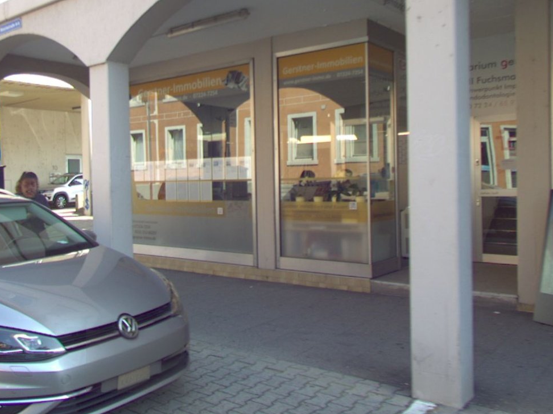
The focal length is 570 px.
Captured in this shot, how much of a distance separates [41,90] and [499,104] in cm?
1555

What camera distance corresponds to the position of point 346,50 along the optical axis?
741 centimetres

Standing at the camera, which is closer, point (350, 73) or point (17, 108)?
point (350, 73)

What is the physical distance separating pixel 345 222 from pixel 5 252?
14.0ft

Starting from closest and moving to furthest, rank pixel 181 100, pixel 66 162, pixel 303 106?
pixel 181 100
pixel 303 106
pixel 66 162

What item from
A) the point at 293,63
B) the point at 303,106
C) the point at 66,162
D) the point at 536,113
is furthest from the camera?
the point at 66,162

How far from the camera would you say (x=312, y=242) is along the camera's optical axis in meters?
8.01

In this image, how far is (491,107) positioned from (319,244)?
3166 millimetres

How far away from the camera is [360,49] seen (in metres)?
7.29

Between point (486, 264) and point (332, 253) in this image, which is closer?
point (332, 253)

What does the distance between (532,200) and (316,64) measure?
4977 millimetres

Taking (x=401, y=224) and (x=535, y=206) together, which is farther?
(x=535, y=206)

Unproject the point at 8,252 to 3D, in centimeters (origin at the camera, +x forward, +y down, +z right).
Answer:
(496, 42, -247)

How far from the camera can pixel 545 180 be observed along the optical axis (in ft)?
35.5

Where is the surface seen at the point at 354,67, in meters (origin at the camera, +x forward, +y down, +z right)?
(7.33, -1.70, 0.95)

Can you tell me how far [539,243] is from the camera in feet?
31.1

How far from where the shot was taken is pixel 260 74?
8.01 m

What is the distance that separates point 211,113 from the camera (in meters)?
12.0

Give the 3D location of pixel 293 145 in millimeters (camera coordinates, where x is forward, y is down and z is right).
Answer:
(8927, -934, 240)

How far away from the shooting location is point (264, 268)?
321 inches

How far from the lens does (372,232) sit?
730 centimetres

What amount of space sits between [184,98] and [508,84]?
15.3ft

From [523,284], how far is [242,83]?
4.70 m
